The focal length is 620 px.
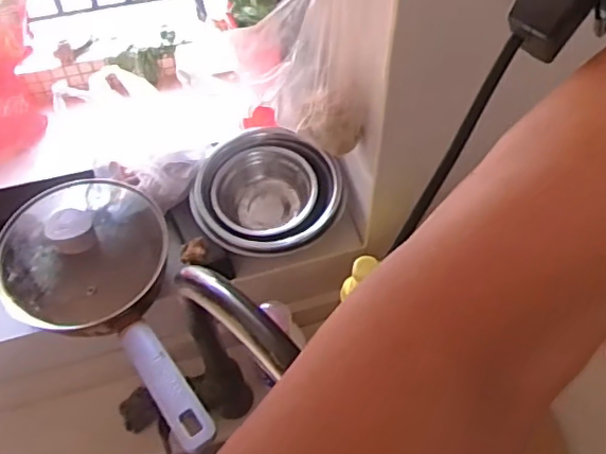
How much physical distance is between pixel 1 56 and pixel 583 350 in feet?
7.296

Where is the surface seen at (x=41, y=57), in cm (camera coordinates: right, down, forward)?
(-90.3, -58.5, 213.3)

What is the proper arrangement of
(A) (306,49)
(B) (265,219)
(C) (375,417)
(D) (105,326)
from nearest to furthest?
1. (C) (375,417)
2. (A) (306,49)
3. (D) (105,326)
4. (B) (265,219)

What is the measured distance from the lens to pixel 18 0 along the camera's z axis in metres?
2.008

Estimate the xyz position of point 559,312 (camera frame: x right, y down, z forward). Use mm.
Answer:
(73, 24, 175)

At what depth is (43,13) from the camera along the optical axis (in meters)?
2.148

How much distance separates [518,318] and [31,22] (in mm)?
2271

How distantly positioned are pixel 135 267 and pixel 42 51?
1752 millimetres

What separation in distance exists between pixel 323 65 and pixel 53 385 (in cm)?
56.8

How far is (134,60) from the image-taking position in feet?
7.869

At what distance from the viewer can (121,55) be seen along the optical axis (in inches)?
92.26

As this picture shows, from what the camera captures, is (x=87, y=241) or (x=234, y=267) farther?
(x=234, y=267)

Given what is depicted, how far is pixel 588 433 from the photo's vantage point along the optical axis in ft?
2.644

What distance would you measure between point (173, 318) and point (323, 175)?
0.276 meters

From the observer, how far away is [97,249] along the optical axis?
0.671 meters

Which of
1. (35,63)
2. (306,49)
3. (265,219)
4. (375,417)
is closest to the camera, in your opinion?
(375,417)

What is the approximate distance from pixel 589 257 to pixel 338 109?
456mm

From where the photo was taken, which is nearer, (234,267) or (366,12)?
(366,12)

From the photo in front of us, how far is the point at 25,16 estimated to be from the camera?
204.5cm

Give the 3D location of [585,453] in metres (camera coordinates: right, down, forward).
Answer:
(0.368, 0.294, 0.801)

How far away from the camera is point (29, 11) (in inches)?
80.82

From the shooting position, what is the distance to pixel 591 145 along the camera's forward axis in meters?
0.170
